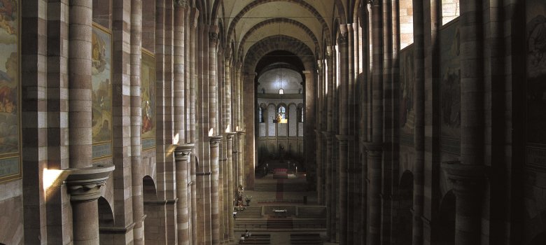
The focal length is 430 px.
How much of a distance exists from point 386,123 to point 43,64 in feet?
40.0

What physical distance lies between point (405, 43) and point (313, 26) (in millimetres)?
24820

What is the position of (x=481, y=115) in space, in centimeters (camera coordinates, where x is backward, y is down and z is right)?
(-866, -15, 422)

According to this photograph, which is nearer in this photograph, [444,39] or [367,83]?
[444,39]

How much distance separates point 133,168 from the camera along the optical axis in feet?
41.3

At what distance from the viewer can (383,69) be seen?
16.9 metres

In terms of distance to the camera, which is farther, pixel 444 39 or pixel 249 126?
pixel 249 126

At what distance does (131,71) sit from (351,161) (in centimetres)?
1418

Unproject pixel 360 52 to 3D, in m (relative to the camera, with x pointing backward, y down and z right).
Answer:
(-22.16, -3.59, 4.53)

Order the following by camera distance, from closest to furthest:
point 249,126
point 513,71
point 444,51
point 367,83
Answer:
point 513,71 → point 444,51 → point 367,83 → point 249,126

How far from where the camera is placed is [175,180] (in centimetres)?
1661

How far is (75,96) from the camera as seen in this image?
29.3ft

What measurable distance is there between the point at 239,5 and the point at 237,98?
11879mm

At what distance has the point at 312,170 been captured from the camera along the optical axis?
51.7m

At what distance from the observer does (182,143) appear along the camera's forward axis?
1694 cm

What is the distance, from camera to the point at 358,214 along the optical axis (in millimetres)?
22453

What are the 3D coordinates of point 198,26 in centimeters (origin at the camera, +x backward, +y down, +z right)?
(-2283, -508, -396)

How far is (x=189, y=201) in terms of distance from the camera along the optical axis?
1955cm

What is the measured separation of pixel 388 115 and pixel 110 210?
10.5 m

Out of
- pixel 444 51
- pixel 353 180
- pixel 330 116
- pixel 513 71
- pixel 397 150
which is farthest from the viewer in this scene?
pixel 330 116

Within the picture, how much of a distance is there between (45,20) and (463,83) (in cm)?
848

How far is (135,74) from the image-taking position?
12.6 meters

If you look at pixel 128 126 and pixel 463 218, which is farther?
pixel 128 126
